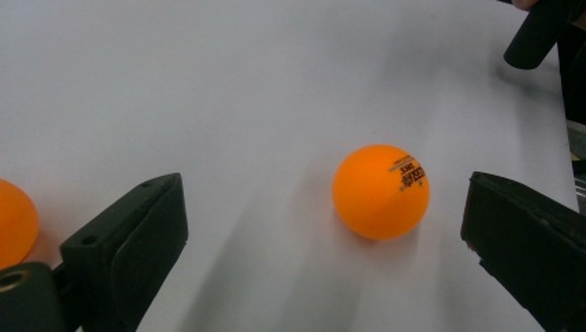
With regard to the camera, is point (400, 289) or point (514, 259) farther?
point (400, 289)

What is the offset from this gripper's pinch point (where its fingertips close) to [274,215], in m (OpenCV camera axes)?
(-0.019, 0.016, 0.029)

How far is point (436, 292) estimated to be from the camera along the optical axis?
129 millimetres

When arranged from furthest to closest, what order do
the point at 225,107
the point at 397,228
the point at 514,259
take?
the point at 225,107
the point at 397,228
the point at 514,259

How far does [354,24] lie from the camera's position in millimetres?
265

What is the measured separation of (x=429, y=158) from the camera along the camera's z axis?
178 mm

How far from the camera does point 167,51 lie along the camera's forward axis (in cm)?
21.0

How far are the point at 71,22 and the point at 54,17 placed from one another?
14 mm

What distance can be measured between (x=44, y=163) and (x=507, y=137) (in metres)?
0.271

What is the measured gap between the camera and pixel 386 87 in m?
0.214

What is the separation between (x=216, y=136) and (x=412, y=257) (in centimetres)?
11.8

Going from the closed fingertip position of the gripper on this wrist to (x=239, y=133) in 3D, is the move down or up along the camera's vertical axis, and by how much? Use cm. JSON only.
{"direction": "up", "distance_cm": 2.6}

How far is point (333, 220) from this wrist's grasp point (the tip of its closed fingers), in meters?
0.037

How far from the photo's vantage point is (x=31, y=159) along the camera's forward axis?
0.478 ft

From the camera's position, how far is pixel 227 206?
0.142m

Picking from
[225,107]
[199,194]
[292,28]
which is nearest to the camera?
[199,194]

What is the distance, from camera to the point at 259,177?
0.154m

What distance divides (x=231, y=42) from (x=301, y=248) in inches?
6.59

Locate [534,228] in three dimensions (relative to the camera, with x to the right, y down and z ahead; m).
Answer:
(0.050, 0.013, 0.062)

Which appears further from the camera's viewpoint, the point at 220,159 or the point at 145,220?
the point at 220,159

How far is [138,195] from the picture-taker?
74 mm

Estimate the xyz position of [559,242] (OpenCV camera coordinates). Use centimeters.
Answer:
(5.1, 1.5, 5.7)

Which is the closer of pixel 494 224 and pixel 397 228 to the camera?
pixel 494 224

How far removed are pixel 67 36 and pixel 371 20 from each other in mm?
242

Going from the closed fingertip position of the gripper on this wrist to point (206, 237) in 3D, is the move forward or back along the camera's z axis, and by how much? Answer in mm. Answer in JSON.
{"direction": "forward", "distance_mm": 18}

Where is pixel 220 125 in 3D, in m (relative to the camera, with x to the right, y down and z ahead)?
(-0.042, -0.024, 0.174)

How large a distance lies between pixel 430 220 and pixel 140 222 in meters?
0.134
